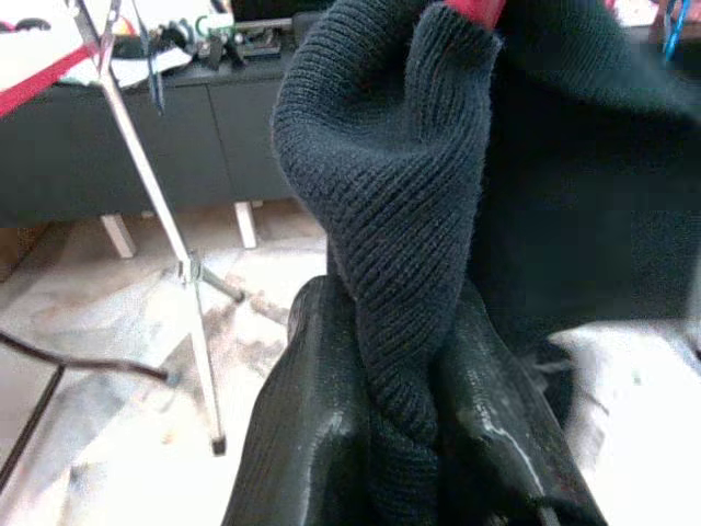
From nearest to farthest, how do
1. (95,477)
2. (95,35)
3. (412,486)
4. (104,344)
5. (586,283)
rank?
(412,486) < (586,283) < (95,35) < (95,477) < (104,344)

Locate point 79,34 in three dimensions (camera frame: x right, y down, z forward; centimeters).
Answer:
(-41.4, -34.6, 66.1)

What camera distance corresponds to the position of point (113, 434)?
2.931 feet

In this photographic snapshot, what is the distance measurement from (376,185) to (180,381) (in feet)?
3.373

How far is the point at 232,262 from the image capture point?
1.241m

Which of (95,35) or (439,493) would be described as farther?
(95,35)

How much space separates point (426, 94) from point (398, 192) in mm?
15

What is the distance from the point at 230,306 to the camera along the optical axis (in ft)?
3.689

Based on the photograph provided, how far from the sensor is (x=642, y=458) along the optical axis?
81.7cm

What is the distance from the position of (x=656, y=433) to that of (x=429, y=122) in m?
1.031

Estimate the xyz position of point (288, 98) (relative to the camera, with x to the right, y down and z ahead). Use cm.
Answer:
(-1.2, -3.0, 7.9)

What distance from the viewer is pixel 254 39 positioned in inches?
42.06

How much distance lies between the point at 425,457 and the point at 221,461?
0.902 m

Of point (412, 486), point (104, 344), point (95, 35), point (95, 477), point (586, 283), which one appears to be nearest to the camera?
point (412, 486)

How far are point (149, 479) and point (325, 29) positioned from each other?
0.953 metres

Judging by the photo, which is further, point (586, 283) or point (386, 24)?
point (586, 283)

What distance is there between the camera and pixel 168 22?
1177 mm

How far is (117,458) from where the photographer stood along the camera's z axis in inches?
33.78

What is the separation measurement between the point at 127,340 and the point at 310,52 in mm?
1144

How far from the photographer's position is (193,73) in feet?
3.103

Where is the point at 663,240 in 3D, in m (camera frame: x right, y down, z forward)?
(0.060, -0.005, 0.086)

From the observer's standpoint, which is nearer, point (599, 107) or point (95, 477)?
point (599, 107)

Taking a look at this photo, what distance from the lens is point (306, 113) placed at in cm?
7.7
